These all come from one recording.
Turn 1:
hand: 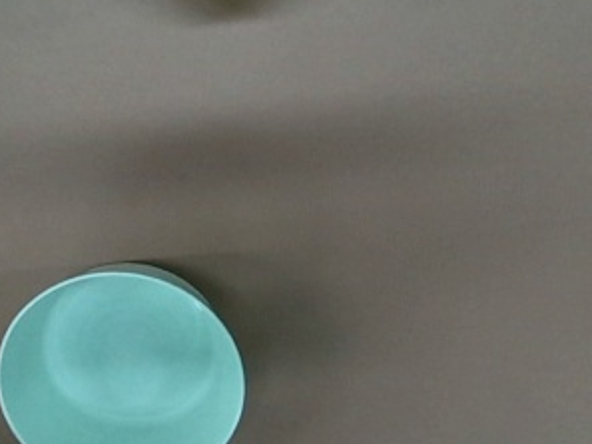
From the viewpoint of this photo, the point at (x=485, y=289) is 412 mm away.
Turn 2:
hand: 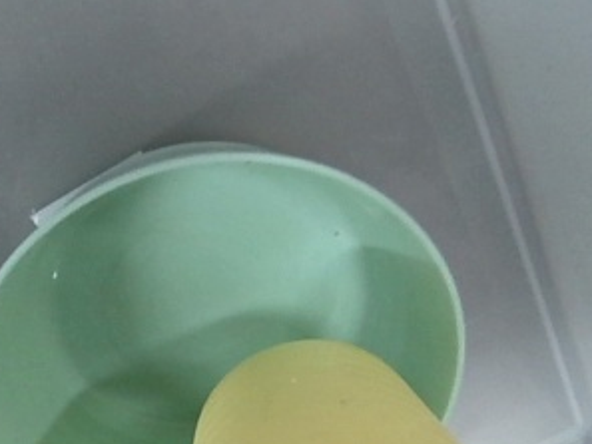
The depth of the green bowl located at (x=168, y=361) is 230 mm.
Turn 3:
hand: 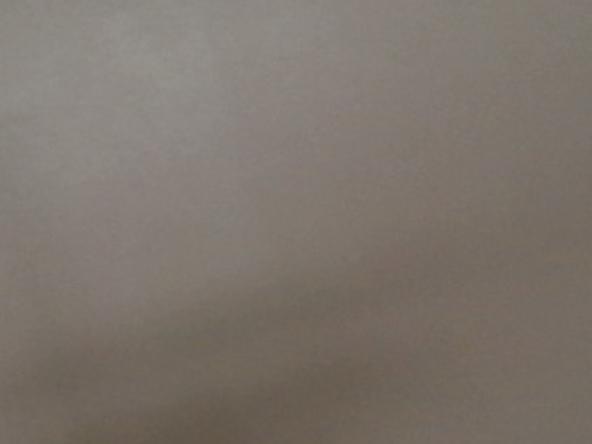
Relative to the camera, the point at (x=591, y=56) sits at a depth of 594 mm.
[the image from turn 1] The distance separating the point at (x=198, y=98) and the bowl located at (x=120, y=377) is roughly 158 mm.
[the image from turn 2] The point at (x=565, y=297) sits 250 mm from the camera.
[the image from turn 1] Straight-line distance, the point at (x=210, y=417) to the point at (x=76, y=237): 117 mm.
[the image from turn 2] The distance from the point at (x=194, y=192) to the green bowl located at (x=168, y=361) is 55 mm.
